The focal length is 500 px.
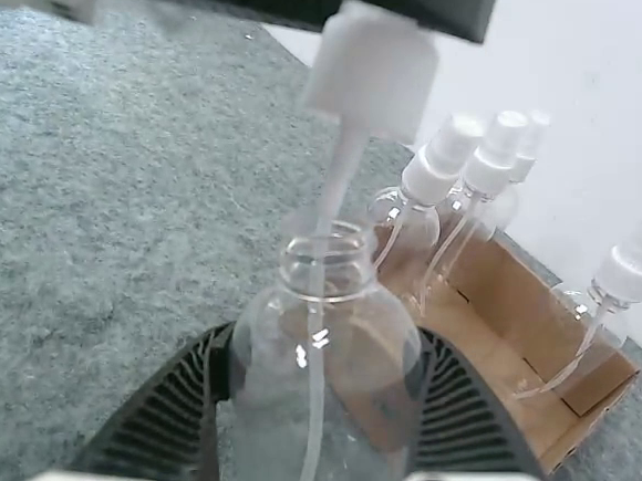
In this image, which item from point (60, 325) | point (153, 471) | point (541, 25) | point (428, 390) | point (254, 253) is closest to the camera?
point (153, 471)

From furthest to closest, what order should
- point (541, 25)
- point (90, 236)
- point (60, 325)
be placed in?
point (541, 25), point (90, 236), point (60, 325)

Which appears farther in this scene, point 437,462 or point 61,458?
point 61,458

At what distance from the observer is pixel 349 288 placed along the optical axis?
110 mm

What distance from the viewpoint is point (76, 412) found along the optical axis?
20.9 cm

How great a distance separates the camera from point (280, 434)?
12.0cm

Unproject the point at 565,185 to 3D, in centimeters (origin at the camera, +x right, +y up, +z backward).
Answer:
(21.3, 4.8, -43.4)

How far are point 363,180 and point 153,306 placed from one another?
0.790 ft

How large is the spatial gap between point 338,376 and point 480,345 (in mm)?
254

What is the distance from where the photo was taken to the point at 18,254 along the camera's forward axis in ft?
0.833

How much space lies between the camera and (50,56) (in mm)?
401

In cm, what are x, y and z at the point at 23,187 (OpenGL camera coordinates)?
(-17.0, 3.0, -28.8)

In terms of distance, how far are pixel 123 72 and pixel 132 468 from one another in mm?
415

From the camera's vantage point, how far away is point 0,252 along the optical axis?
9.86 inches

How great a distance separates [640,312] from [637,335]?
0.071 ft

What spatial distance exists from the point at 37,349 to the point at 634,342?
44.1 centimetres

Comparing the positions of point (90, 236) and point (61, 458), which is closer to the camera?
point (61, 458)

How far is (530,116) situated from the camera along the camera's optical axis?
440 mm

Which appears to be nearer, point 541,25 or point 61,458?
point 61,458

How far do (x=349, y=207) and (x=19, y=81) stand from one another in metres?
0.259

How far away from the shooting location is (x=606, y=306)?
238mm

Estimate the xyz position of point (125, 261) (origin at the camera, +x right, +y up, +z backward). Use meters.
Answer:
(-0.107, -0.011, -0.276)

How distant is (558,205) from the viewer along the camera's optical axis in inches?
17.38
